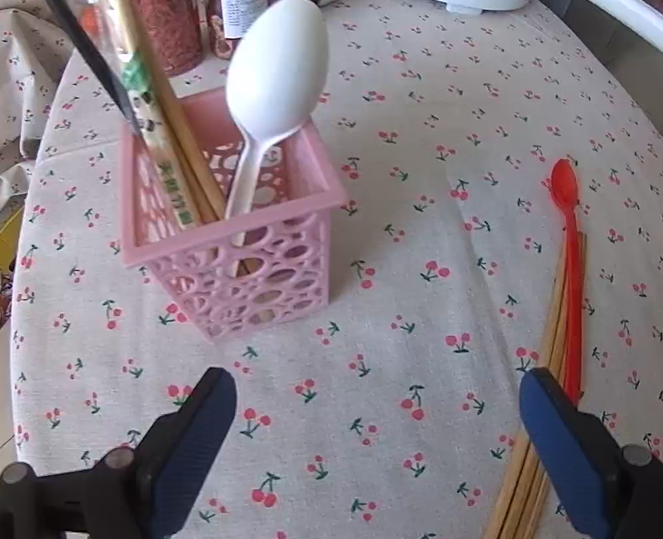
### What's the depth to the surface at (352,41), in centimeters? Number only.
32.8

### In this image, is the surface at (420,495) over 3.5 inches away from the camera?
Yes

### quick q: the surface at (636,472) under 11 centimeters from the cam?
Yes

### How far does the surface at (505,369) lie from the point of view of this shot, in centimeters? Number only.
20.3

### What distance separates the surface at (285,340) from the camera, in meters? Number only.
0.210

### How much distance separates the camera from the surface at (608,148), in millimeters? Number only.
287

